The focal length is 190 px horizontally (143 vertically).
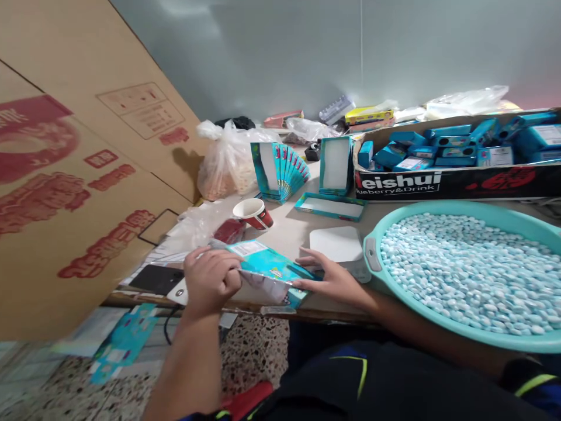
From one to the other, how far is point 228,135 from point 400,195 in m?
0.64

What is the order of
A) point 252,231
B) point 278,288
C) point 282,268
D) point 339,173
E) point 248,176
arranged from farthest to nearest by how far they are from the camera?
point 248,176 > point 252,231 > point 339,173 > point 282,268 > point 278,288

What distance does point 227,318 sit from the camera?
1.16 metres

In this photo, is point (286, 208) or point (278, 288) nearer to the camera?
point (278, 288)

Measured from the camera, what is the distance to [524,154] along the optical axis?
1.329 ft

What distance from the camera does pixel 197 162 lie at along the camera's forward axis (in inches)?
33.40

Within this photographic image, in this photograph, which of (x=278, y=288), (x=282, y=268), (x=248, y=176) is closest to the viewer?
(x=278, y=288)

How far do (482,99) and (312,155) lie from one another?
30.30 inches

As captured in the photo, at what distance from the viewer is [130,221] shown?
64.7 cm

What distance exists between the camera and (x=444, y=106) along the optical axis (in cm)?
73.8

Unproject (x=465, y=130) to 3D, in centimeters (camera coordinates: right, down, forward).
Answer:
(53.3, -30.7, 45.8)

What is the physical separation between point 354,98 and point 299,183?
639mm

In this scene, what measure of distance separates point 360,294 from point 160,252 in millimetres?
652

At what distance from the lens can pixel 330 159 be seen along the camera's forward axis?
23.04 inches

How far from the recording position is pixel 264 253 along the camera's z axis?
0.43 m

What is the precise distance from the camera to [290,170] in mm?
627

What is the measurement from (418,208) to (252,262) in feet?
1.28

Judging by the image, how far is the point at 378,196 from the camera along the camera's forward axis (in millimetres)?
499

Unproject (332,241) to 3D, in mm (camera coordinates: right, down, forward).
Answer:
(132, 103, 455)

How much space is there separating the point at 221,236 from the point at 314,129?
751mm

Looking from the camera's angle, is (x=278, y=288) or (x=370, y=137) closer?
(x=278, y=288)

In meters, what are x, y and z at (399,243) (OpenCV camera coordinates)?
(0.239, 0.089, 0.345)

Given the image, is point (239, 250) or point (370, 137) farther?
point (370, 137)
